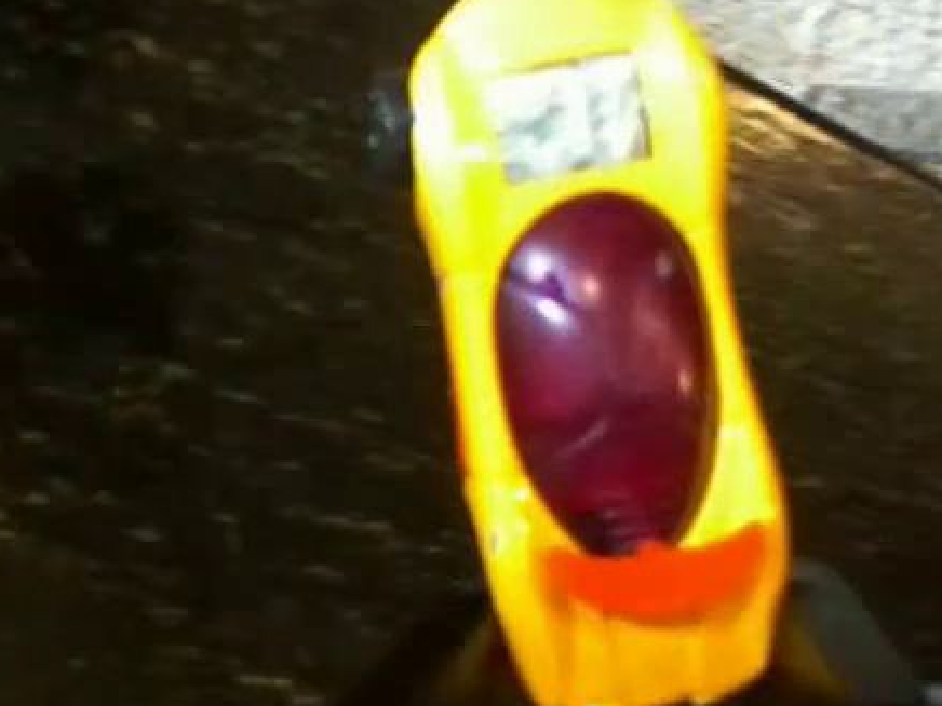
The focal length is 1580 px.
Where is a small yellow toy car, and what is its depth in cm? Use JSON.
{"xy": [571, 124], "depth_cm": 14.3}
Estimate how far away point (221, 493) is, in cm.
22.0
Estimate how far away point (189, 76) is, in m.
0.204
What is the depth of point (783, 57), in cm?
80.8
